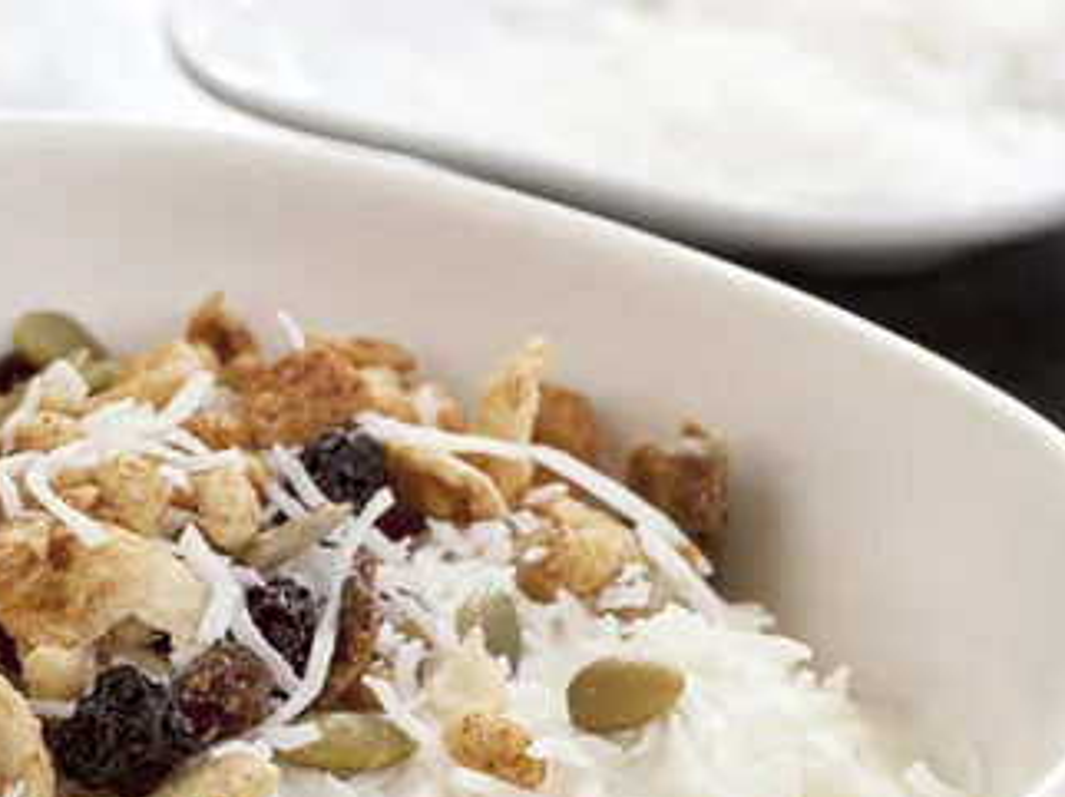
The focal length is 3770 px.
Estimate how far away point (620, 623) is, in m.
0.34
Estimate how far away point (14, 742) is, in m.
0.31
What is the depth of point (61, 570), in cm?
31.8
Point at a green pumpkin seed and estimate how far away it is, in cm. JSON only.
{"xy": [352, 745], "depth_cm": 31.6}
